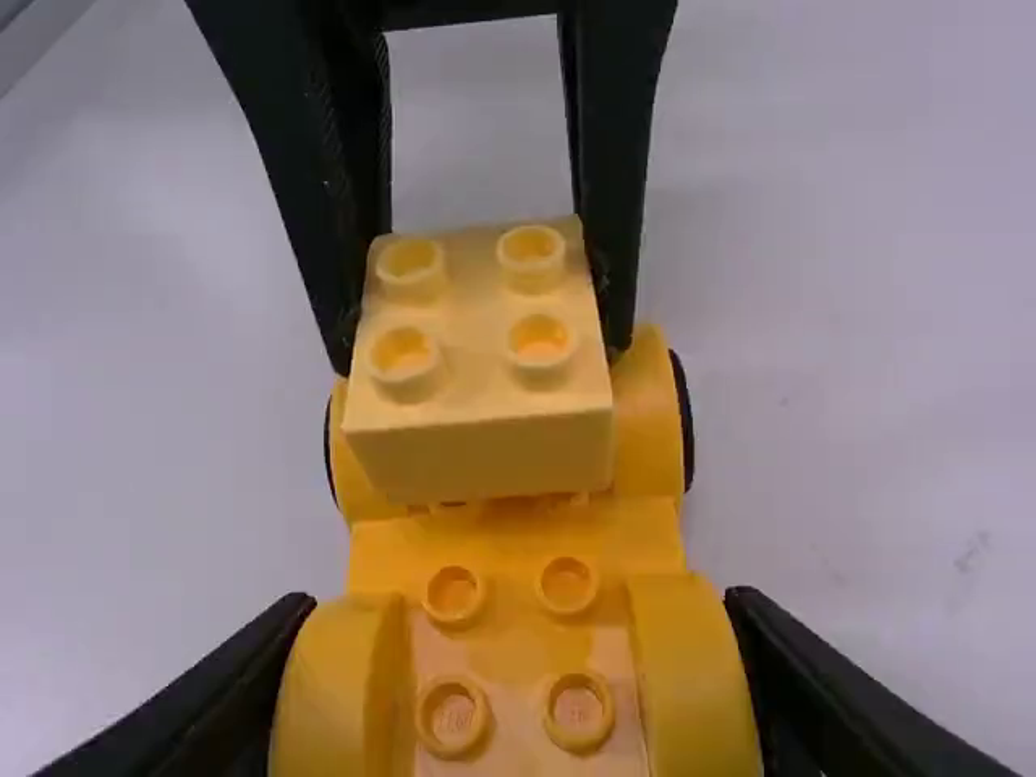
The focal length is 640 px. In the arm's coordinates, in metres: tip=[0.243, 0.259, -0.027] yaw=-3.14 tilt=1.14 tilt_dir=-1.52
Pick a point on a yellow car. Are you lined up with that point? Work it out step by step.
Yellow car: pixel (510, 543)
Spot straight below the gripper: (524, 628)
Error right in the picture ≈ -0.001 m
Error up in the picture ≈ 0.011 m
Picture right, in the arm's axes = (cos(yaw), sin(yaw)) = (cos(-3.14), sin(-3.14)) = (-1.000, -0.002)
Picture up, in the arm's axes = (-sin(yaw), cos(yaw)) = (0.002, -1.000)
Move = error right × picture right + error up × picture up = -0.001 × (-1.000, -0.002) + 0.011 × (0.002, -1.000) = (0.001, -0.011) m
Goal = tip + move = (0.243, 0.259) + (0.001, -0.011) = (0.244, 0.248) m
Length of the move = √(0.001² + (-0.011)²) = 0.011 m
Lined up (within 0.02 m)? 0.011 < 0.02, so yes
